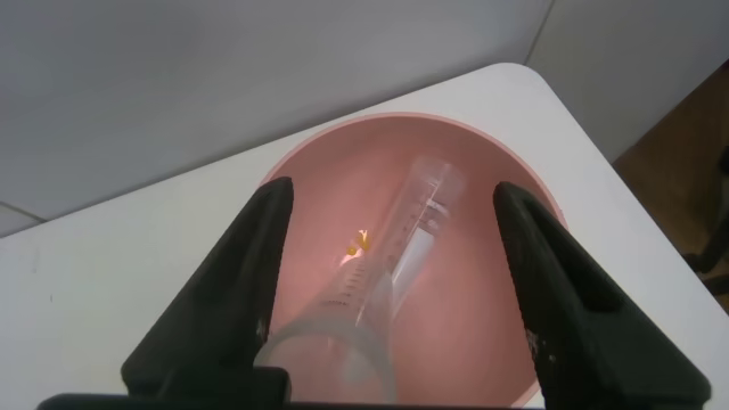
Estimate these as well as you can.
I'd like to know the distance between the spot at pixel (187, 296) and the yellow-orange trace @ (360, 239).
about 15.6 centimeters

I'd like to know the distance between the spot at pixel (575, 255) and the spot at pixel (478, 199).
about 11.5 centimeters

I'd like to know the distance between the spot at pixel (571, 42) and the spot at pixel (177, 46).
about 31.8 centimeters

I'd like to know the distance between the spot at pixel (256, 114) and the spot at pixel (137, 306).
about 14.5 centimeters

Which object has the greater depth, the spot at pixel (187, 296) or the yellow-orange trace @ (360, 239)?
the yellow-orange trace @ (360, 239)

Which lies at a shorter distance from the camera: the spot at pixel (256, 114) or the spot at pixel (478, 199)?
the spot at pixel (478, 199)

Estimate the camera's range to the spot at pixel (571, 42).
about 32.4 centimeters

I want to know how far the spot at pixel (137, 306) is from the camera.
about 23.1 centimeters

